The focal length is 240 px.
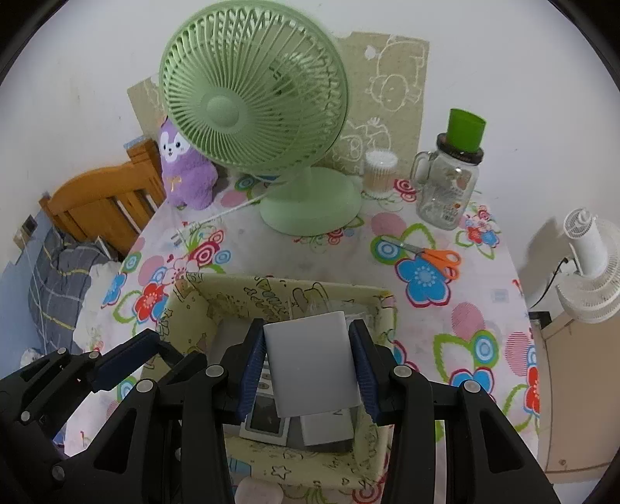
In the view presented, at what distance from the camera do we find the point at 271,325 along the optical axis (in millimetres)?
110

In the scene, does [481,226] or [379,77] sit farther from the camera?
[481,226]

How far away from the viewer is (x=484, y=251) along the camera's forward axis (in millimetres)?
308

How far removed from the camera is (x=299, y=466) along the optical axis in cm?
11.9

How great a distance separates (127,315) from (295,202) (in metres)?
0.337

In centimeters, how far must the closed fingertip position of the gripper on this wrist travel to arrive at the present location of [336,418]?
11.4

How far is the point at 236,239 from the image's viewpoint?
0.372 m

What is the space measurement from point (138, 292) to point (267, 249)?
0.238 m

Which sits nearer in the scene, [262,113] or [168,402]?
[168,402]

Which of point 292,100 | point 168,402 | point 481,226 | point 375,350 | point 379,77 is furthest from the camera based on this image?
point 481,226

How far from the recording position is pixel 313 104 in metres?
0.170

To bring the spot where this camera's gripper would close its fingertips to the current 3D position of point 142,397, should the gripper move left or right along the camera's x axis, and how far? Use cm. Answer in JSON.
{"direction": "left", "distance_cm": 5.6}

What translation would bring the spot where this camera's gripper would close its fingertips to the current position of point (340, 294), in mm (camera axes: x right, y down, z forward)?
(25, -13, 63)

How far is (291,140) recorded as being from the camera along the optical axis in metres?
0.204

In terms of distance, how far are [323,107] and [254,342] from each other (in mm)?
192

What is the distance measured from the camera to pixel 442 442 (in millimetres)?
171

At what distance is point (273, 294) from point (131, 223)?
2.618 ft

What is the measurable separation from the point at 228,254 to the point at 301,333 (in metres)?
0.280

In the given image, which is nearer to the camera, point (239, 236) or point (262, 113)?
point (262, 113)

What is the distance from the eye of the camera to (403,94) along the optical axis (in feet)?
0.993

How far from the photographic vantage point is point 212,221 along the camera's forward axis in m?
0.406

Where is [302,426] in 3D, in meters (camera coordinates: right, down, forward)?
(-0.005, 0.144, 0.179)

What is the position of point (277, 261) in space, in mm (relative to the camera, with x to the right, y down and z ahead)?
(-44, -5, 336)

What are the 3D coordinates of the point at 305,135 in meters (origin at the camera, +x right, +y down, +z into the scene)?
(-0.002, -0.123, 0.202)

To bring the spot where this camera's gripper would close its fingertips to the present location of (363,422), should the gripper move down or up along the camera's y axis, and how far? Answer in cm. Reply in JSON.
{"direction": "down", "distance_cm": 9.0}

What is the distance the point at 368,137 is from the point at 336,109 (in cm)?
24.4

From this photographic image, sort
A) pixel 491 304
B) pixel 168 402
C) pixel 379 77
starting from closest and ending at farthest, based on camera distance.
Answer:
pixel 168 402 → pixel 491 304 → pixel 379 77
